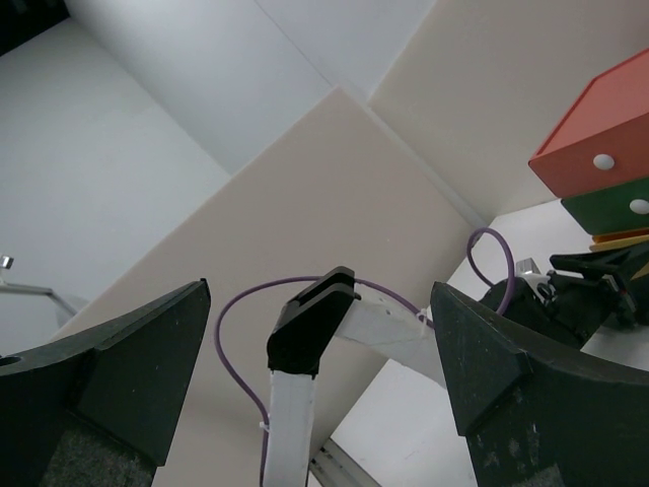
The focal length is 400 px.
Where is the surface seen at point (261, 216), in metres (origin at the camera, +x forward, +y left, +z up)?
(0.913, 0.166, 0.055)

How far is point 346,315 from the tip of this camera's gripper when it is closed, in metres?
0.301

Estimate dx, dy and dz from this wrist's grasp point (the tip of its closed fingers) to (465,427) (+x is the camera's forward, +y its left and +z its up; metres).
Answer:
(-0.038, -0.043, -0.033)

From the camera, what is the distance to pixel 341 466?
737 millimetres

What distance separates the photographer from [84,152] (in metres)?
2.070

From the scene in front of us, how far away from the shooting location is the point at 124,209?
6.858 ft

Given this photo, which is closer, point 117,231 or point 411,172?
point 411,172

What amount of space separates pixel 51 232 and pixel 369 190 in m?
1.755

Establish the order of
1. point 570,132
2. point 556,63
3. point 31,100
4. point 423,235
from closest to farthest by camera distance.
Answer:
1. point 570,132
2. point 556,63
3. point 423,235
4. point 31,100

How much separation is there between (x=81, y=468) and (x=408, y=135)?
1063mm

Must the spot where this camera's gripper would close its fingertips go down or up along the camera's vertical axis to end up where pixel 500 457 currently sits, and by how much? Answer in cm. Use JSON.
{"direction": "down", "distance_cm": 2.9}

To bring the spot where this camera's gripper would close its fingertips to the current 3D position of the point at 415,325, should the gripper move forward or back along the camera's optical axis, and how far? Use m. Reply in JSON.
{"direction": "forward", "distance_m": 0.306}

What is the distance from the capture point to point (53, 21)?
2104 millimetres

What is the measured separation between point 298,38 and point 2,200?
177.3 cm

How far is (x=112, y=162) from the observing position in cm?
210.8

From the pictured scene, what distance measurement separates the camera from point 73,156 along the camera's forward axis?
204.7 cm

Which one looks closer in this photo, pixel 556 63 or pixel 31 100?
pixel 556 63

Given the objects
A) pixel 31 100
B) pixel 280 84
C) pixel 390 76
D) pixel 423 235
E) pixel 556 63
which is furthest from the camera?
pixel 31 100

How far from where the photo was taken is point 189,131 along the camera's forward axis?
221.8cm

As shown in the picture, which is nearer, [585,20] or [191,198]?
[585,20]

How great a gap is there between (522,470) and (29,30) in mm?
2798

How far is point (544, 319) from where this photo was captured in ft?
1.453

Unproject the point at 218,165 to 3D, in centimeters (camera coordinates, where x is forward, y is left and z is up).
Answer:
(230.8, 66.8, 43.4)

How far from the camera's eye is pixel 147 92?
221.3 centimetres

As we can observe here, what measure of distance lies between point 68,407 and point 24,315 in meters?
2.294

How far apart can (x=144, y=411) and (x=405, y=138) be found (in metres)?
1.059

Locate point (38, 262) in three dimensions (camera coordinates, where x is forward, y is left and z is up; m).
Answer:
(1.909, 1.434, -0.105)
